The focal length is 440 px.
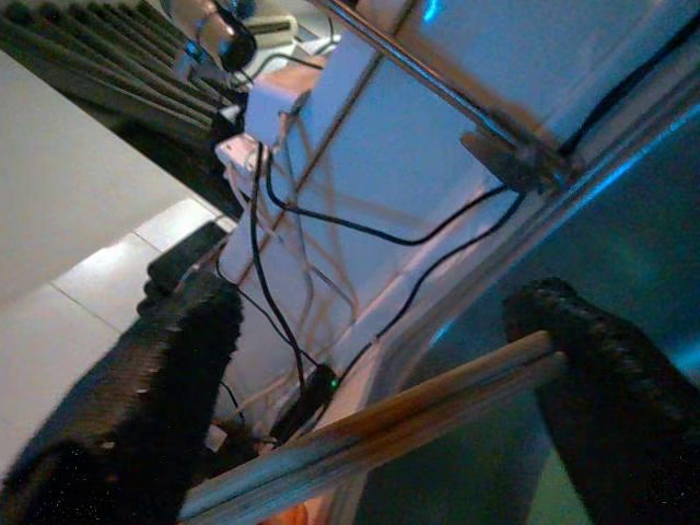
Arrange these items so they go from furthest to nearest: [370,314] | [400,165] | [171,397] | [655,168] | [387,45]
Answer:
[370,314], [400,165], [387,45], [655,168], [171,397]

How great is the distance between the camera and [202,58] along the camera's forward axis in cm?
21.1

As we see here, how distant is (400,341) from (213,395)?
15.31 inches

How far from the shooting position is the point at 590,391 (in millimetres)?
76

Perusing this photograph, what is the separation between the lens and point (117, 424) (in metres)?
0.055

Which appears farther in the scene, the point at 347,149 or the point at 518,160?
the point at 347,149

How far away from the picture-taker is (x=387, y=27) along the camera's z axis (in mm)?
372

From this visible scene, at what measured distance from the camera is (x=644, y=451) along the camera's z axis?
6.3cm

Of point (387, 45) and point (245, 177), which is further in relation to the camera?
point (245, 177)

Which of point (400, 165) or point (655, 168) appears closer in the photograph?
point (655, 168)

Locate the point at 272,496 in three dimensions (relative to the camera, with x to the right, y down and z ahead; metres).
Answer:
(-0.013, 0.042, 0.075)

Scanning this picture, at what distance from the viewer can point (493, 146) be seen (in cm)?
32.9

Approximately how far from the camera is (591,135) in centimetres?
35.7

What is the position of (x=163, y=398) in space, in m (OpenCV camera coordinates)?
(-0.027, 0.021, 0.063)

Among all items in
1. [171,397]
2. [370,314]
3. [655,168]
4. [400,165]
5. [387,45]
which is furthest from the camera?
[370,314]

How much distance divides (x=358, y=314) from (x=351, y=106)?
268 mm

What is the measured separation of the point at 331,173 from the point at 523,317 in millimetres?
401

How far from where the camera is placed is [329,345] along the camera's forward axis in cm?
62.0

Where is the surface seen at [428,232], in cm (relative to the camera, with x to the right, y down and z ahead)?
(8.7, -2.4, 47.9)

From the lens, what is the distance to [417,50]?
0.388m

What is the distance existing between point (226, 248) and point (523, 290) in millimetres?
490

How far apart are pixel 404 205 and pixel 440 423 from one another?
1.328 feet

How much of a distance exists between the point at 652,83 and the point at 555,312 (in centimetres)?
32.4
